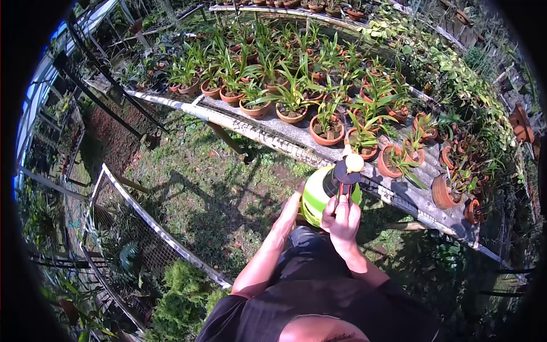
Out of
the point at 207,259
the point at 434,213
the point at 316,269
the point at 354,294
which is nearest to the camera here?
the point at 354,294

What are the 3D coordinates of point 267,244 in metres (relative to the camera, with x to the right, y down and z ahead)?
(-0.041, 0.179, 0.424)

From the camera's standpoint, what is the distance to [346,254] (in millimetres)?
298

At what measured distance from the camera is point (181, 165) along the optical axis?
1509mm

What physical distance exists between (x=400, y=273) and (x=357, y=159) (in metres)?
1.58

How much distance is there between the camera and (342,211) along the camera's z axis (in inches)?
11.05

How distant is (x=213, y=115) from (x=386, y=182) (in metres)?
0.92

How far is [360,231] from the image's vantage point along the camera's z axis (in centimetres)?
133.5

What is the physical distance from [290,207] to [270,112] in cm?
51.7

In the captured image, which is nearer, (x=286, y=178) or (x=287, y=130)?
(x=287, y=130)

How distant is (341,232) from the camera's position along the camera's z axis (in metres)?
0.28

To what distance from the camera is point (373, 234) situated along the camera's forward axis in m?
1.32

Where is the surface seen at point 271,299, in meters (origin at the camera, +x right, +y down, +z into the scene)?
(-0.021, 0.221, 0.253)

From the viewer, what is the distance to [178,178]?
1486 mm

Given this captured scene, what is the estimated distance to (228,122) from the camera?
2.694ft

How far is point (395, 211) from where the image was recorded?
4.382ft

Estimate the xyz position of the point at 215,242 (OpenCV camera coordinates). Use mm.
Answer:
(-570, 568, 1318)

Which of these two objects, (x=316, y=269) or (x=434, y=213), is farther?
(x=434, y=213)

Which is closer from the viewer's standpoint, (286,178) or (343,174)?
(343,174)

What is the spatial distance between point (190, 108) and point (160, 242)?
812 millimetres

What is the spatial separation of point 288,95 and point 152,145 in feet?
5.59

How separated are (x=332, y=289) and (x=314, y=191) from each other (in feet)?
0.73

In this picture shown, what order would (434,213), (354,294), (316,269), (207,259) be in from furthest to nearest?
(207,259) → (434,213) → (316,269) → (354,294)
